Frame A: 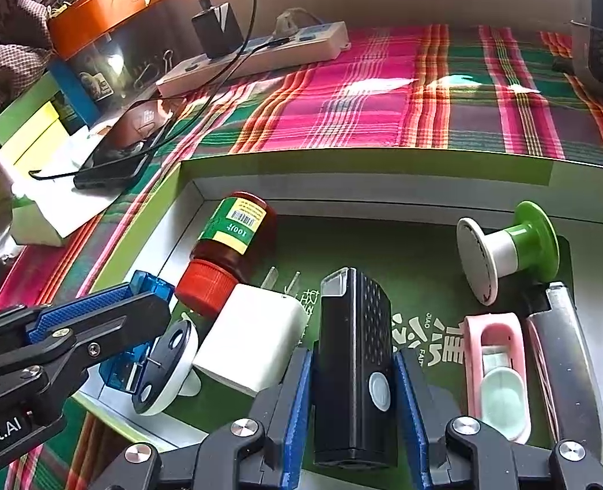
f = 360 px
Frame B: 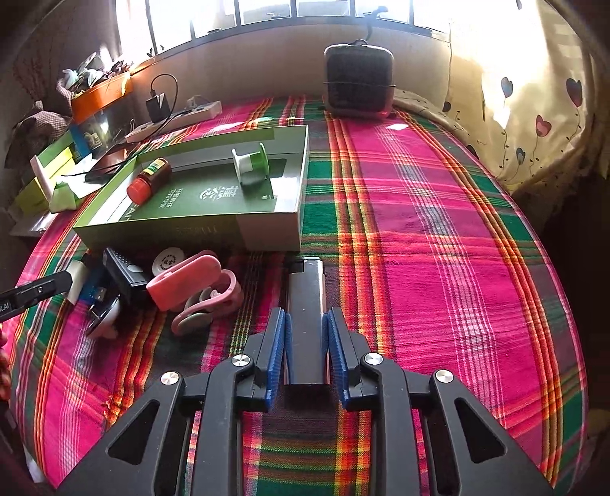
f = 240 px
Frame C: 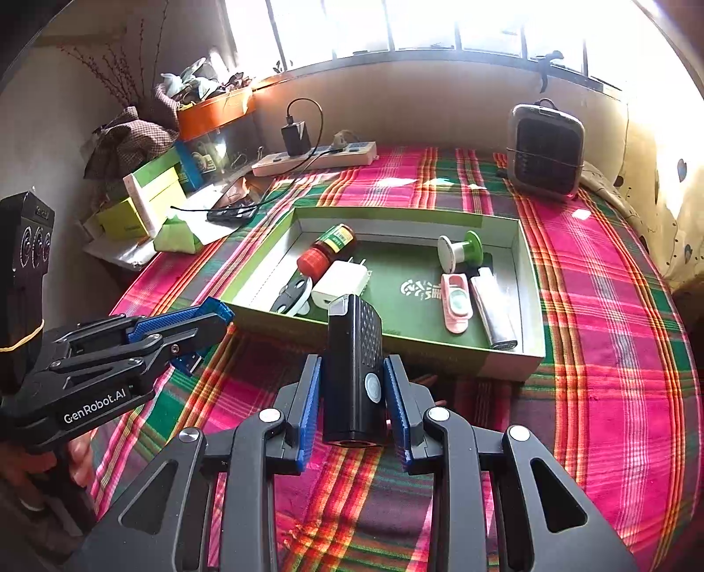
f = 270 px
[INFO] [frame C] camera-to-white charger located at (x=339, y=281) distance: 21.6 cm
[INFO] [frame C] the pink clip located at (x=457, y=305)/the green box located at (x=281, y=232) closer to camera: the pink clip
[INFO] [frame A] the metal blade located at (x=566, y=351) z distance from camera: 9.3 cm
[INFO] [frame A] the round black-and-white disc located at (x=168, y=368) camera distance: 12.8 cm
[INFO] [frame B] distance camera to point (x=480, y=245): 15.3 cm
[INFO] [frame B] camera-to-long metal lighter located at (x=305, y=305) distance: 12.6 cm
